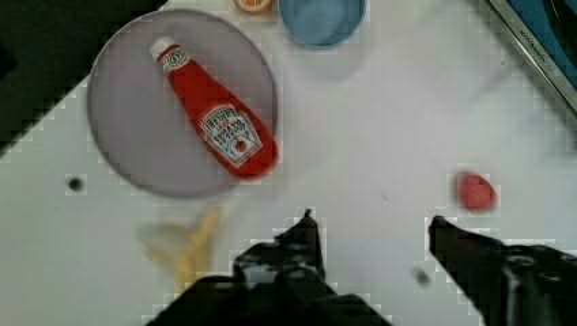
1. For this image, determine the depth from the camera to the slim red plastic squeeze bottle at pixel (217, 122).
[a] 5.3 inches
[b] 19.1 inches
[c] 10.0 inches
b
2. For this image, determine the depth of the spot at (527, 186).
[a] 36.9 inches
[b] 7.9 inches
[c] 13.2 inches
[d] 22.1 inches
d
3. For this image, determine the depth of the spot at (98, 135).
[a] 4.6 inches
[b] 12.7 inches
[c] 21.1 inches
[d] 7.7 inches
c
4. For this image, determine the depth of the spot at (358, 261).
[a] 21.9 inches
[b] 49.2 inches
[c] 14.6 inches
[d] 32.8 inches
a
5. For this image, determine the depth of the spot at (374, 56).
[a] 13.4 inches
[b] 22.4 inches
b
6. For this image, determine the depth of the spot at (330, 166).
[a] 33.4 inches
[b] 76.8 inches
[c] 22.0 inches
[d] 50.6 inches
c
